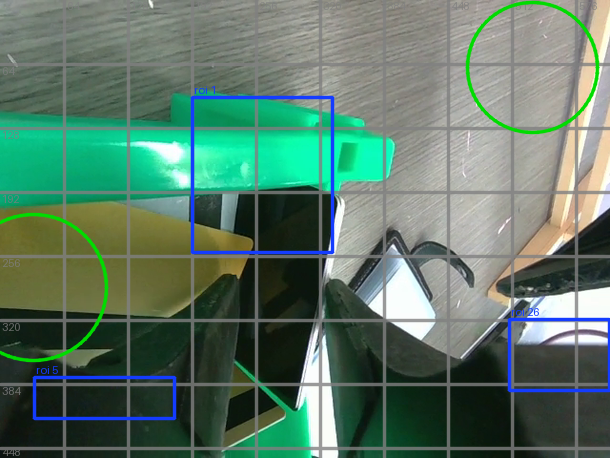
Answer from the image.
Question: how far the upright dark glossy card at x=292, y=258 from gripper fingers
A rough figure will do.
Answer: approximately 13 millimeters

